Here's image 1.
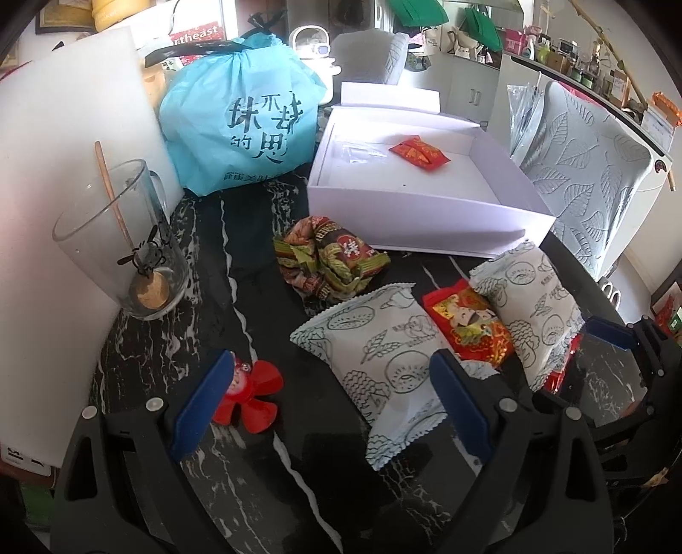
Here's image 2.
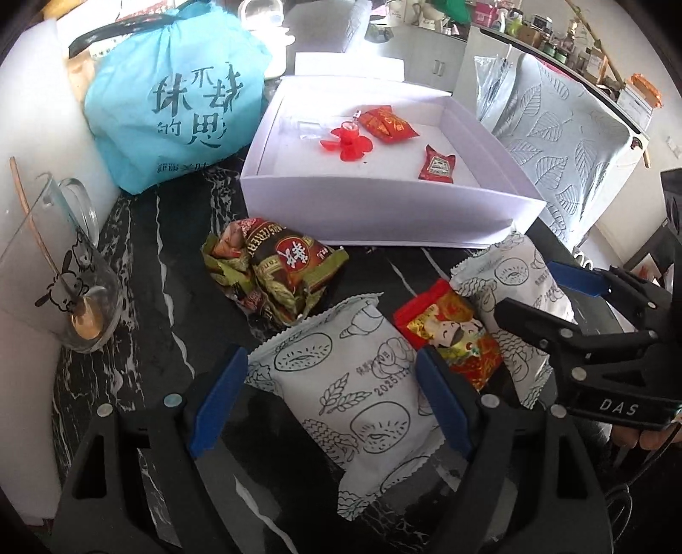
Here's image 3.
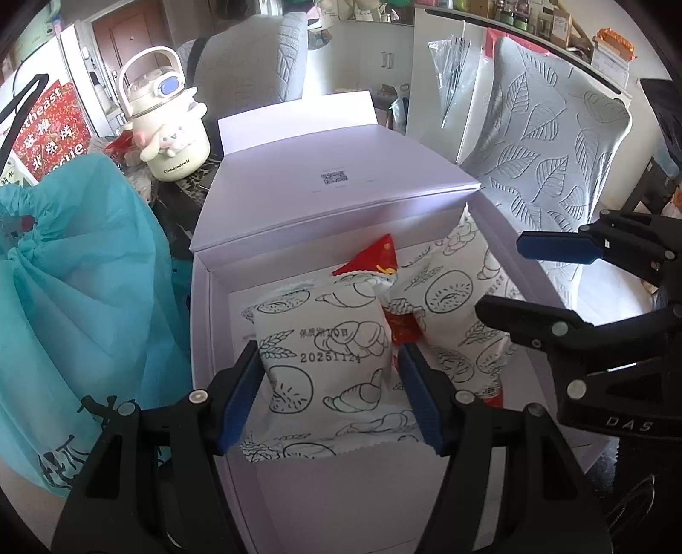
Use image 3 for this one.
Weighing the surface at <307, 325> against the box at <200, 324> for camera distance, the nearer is the surface at <307, 325>.
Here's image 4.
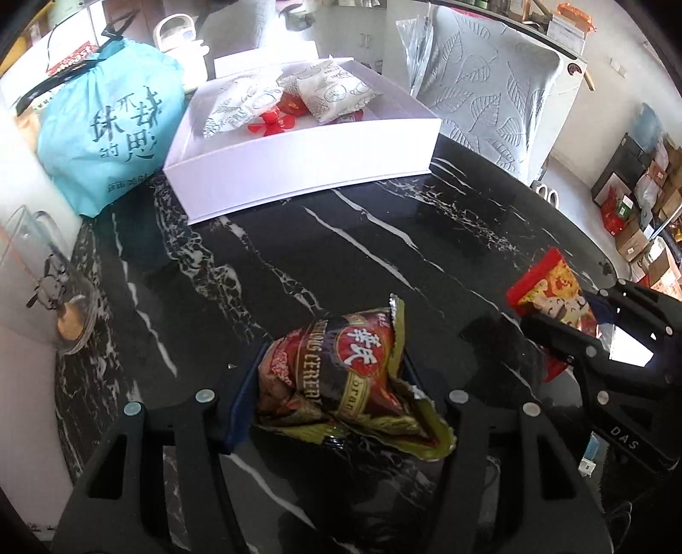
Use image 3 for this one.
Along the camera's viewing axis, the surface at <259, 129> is 30.8 cm out.
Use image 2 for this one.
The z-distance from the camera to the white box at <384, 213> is 16.0 cm.
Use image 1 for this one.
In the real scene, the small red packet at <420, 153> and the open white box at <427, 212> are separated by 16.6 cm, point to point.
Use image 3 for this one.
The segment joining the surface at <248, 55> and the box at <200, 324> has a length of 42.5 cm.
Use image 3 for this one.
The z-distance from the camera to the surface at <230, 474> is 9.9 cm.
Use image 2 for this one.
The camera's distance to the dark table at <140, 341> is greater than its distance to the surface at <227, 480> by 3.8 cm.
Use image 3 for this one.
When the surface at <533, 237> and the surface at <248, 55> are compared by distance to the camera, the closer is the surface at <533, 237>.
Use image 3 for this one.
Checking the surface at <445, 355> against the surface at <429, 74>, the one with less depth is the surface at <445, 355>.
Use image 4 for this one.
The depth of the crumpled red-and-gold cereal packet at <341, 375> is 7.7 cm.
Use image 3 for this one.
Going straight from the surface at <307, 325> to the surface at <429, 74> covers 153.1 cm.
